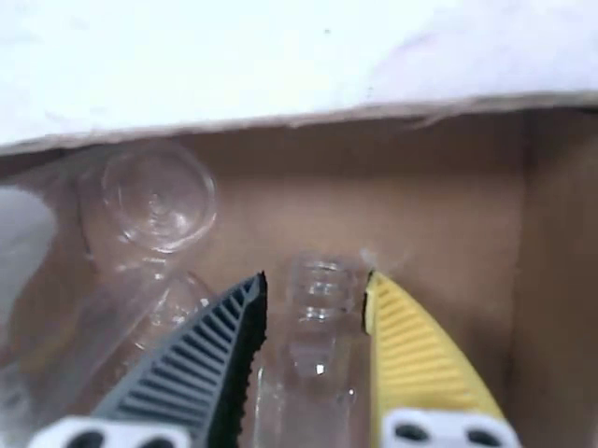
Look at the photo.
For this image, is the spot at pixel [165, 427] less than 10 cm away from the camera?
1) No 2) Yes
2
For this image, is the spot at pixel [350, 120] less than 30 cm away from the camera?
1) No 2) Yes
2
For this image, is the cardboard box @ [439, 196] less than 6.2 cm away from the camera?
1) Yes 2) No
2
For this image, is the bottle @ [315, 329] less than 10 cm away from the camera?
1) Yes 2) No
2
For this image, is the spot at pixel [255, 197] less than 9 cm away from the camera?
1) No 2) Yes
1
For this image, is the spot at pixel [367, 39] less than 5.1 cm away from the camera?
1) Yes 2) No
2
